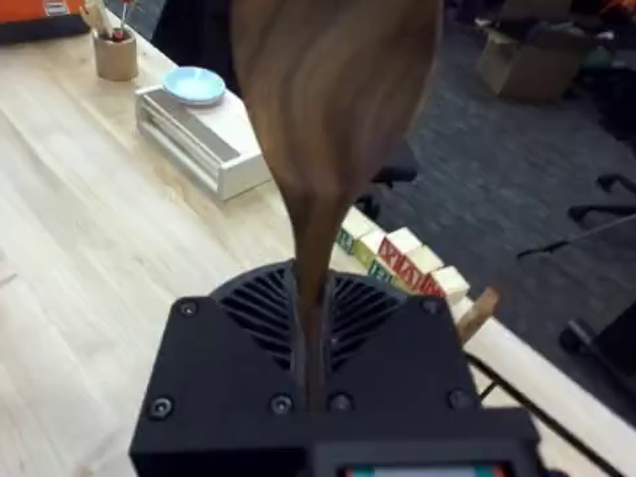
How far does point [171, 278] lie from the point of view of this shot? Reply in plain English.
Around 0.49m.
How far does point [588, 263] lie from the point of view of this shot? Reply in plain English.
Around 2.02m.
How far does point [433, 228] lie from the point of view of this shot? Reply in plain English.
Around 1.98m.
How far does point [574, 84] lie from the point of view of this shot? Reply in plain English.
Around 3.32m.
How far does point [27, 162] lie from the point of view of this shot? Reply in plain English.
Around 0.56m.
